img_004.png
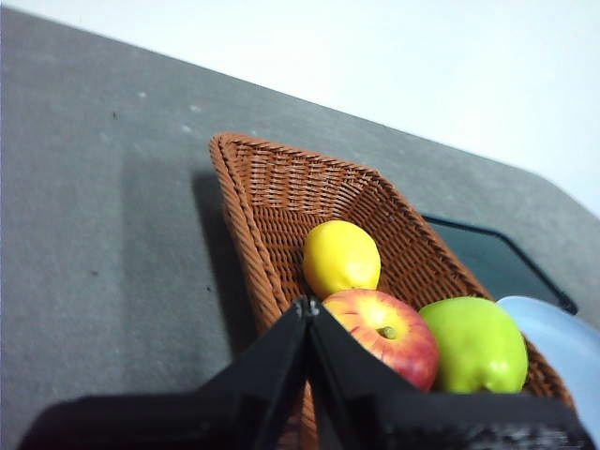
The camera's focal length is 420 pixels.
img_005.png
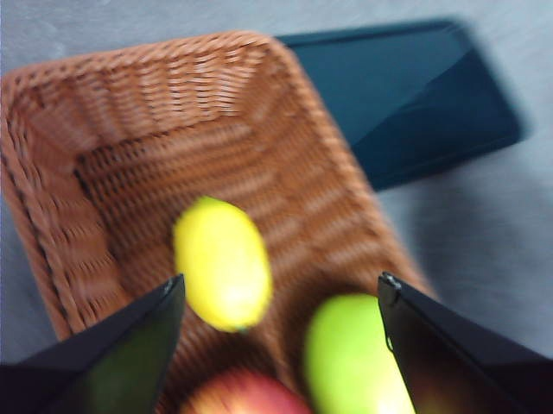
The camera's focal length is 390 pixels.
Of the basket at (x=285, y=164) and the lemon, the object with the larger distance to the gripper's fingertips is the basket.
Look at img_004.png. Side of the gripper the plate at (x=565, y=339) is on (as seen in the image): right
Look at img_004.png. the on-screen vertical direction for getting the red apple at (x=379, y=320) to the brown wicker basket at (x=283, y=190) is up
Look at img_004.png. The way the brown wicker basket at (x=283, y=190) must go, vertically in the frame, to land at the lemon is down.
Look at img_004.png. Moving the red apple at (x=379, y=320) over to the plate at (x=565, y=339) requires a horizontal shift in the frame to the right.
